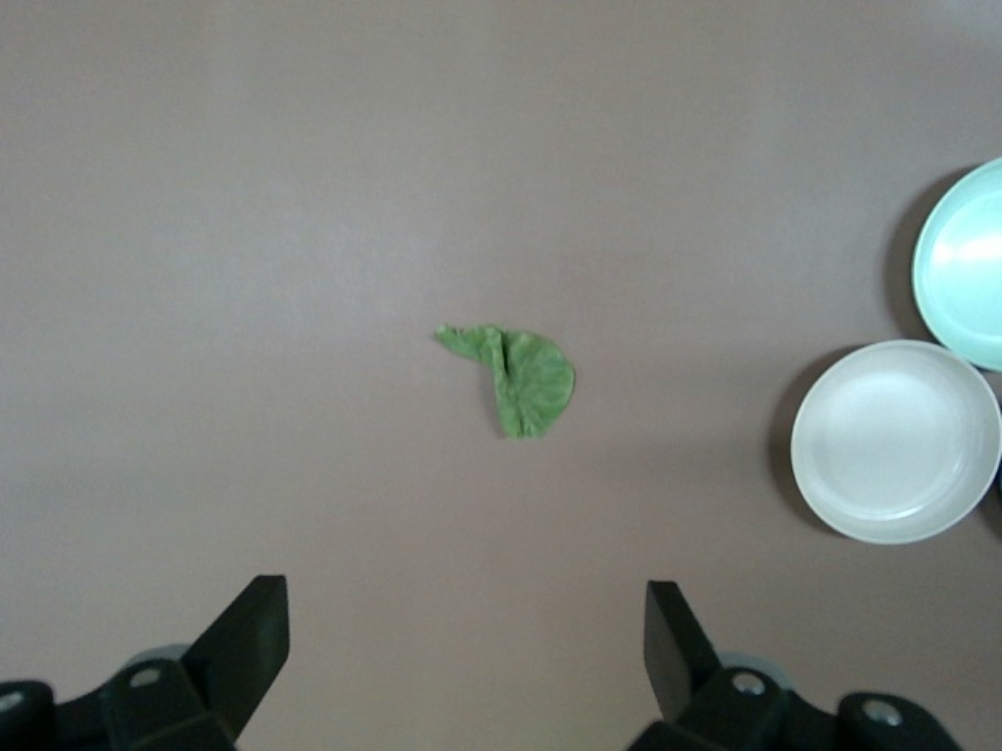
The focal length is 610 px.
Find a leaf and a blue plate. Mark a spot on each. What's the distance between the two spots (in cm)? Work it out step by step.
Leaf: at (529, 368), depth ≈ 60.4 cm
Blue plate: at (958, 251), depth ≈ 56.7 cm
Gap across the image ≈ 41.8 cm
Depth gap = 60.4 − 56.7 = 3.7 cm
Straight-line distance = √(gap across the image² + depth gap²) = √(41.8² + 3.7²) = 42.0 cm
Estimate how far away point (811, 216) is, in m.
0.580
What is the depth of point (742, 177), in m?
0.579
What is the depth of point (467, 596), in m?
0.641
